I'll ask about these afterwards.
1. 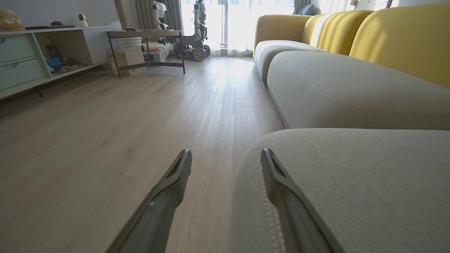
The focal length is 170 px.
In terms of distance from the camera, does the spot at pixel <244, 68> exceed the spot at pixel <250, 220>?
Yes.
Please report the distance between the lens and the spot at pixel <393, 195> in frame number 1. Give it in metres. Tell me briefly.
It's 0.183 m away.
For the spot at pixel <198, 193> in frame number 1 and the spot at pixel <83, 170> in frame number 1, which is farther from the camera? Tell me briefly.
Farther: the spot at pixel <83, 170> in frame number 1
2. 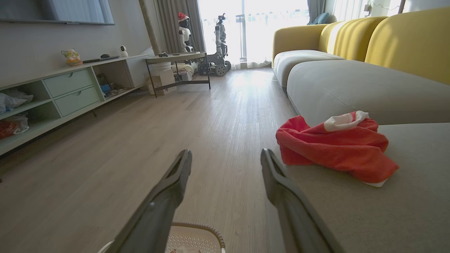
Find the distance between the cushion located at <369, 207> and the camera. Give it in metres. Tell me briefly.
0.240 m, roughly.
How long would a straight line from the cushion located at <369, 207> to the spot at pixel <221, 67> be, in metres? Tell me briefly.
Approximately 3.383 m.
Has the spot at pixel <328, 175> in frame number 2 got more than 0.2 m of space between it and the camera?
Yes.
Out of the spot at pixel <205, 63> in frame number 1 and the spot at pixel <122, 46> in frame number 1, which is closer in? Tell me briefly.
The spot at pixel <122, 46> in frame number 1 is closer.
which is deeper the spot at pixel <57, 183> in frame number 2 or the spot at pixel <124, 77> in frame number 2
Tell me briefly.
Looks like the spot at pixel <124, 77> in frame number 2.
